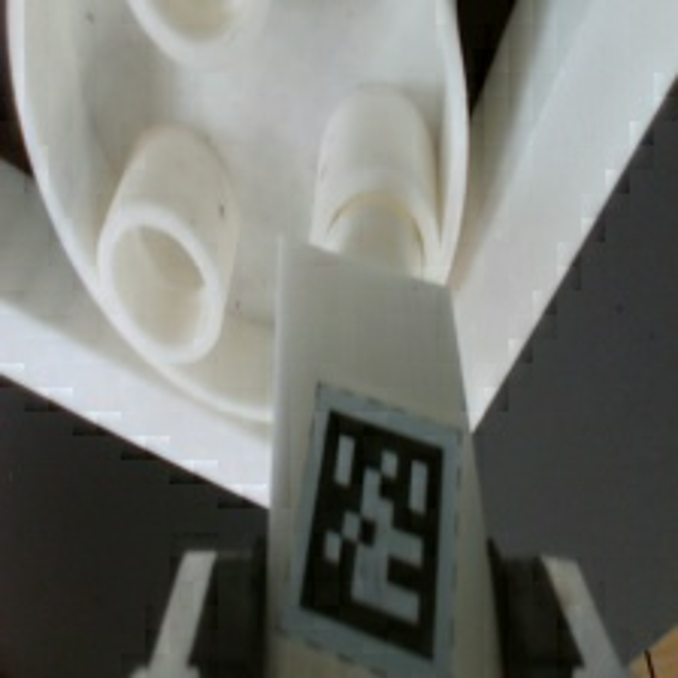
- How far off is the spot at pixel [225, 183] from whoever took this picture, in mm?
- roughly 138 millimeters
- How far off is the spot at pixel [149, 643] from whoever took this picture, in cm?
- roughly 29.6 centimeters
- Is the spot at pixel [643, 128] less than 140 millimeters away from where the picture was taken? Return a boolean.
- true
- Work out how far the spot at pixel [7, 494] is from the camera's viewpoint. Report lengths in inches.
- roughly 9.4 inches
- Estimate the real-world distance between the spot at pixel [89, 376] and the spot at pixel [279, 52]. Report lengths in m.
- roughly 0.083 meters
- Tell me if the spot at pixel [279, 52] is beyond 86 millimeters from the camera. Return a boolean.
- true
